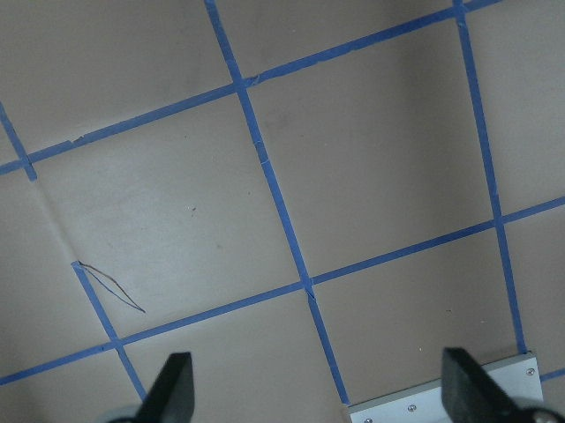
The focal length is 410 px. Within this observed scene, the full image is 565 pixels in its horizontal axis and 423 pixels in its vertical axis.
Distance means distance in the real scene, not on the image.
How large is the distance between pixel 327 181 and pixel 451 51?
0.188 meters

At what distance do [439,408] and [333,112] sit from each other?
1.348 feet

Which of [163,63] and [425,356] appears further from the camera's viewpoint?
[425,356]

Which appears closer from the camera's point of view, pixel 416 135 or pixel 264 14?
pixel 264 14

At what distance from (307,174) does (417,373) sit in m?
0.304

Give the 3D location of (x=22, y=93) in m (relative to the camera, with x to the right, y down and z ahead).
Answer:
(-0.271, -0.122, 0.423)

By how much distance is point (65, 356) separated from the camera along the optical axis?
50.9 centimetres

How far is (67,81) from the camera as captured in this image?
16.58 inches

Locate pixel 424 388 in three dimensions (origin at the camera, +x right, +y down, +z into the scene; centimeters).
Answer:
(18.3, 23.2, 53.7)

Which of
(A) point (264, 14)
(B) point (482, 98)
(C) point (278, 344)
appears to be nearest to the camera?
(A) point (264, 14)

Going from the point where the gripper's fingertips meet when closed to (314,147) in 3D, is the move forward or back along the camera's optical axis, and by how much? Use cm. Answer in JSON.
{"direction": "forward", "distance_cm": 29.1}

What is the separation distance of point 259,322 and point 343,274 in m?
0.119

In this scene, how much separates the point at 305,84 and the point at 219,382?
0.381 m

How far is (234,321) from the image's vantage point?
50.5 centimetres

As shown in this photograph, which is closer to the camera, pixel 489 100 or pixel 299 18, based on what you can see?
pixel 299 18

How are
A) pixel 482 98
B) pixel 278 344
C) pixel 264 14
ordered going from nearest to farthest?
pixel 264 14 → pixel 482 98 → pixel 278 344

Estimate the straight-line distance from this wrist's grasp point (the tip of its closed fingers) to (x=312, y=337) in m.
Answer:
0.370

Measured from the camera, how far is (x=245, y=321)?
0.505m

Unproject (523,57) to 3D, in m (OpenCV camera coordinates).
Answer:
(0.253, -0.164, 0.433)

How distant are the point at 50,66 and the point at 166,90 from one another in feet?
0.386

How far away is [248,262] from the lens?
48.4cm

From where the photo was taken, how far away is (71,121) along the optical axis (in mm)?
432

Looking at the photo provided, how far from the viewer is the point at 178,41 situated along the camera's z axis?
16.36 inches

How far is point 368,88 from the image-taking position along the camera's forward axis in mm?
436

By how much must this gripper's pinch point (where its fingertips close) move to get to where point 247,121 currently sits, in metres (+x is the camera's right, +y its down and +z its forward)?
(-0.051, -0.155, 0.280)

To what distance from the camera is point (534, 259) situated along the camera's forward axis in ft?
1.637

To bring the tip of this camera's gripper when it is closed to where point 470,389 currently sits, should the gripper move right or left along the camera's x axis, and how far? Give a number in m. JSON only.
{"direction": "right", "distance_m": 0.044}
